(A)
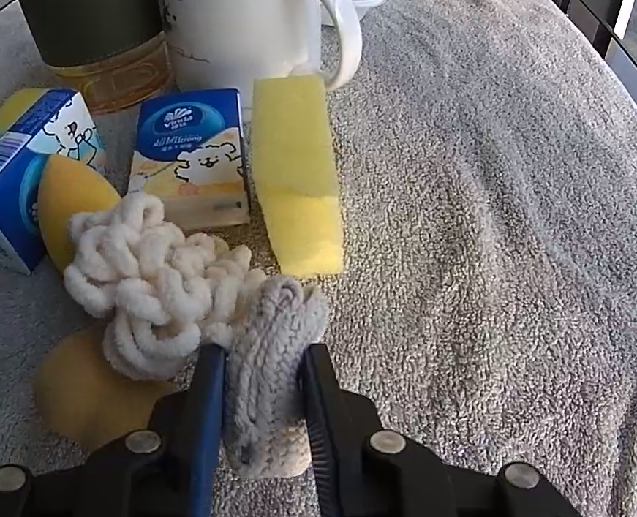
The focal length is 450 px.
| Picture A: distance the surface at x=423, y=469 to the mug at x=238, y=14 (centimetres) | 19.8 |
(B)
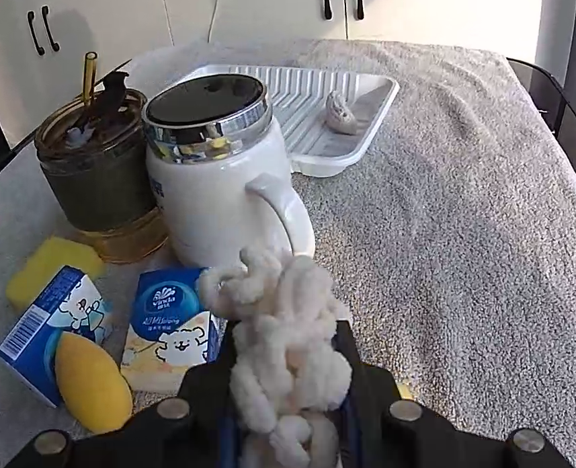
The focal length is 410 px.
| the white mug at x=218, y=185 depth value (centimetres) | 21.9 |
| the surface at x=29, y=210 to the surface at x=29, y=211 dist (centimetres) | 0.3 |
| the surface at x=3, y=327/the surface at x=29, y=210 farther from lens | surface at x=29, y=210 |
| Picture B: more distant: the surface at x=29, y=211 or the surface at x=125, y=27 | surface at x=125, y=27 |
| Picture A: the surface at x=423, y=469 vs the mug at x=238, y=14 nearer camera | surface at x=423, y=469 |
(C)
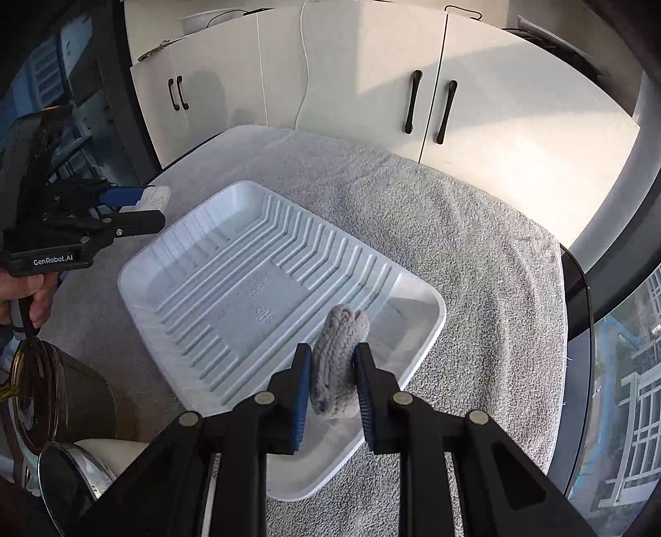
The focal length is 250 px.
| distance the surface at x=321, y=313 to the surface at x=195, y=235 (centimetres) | 17.6 |
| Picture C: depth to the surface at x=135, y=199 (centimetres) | 17.1 |
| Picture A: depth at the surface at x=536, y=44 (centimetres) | 32.1 |
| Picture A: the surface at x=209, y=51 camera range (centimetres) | 20.2 |
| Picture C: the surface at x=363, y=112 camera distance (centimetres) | 40.8 |
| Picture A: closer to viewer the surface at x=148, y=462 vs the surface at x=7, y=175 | surface at x=148, y=462 |
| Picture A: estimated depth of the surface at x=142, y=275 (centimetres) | 11.8 |
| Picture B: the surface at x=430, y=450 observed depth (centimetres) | 6.7 |
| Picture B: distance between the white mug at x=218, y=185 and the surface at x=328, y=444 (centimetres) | 16.2 |
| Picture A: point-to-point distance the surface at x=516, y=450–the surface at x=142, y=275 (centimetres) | 13.8 |
